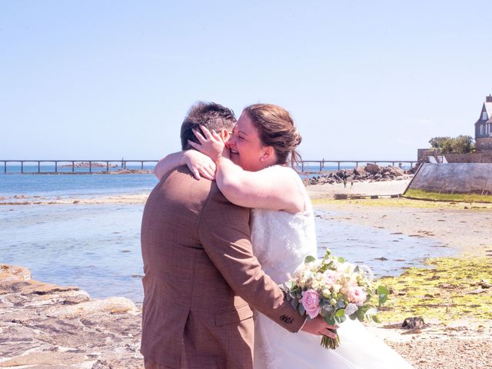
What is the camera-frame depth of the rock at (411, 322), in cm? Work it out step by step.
Opposite edges: (401, 324), (424, 323)
Actual span across the view ~ 25.2 cm
Apparent span = sqrt((424 - 401)**2 + (324 - 323)**2) = 23 px
Focal length ~ 620 px
Distance = focal length * actual span / apparent span = 620 * 25.2 / 23 = 679.3 cm
